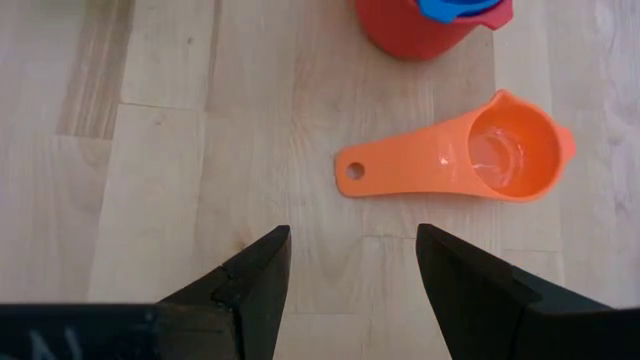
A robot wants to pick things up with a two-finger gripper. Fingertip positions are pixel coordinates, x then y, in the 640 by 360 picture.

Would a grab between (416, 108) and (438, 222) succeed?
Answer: Yes

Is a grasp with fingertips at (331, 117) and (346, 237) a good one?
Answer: No

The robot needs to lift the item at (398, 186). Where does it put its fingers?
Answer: [[442, 101], [443, 218]]

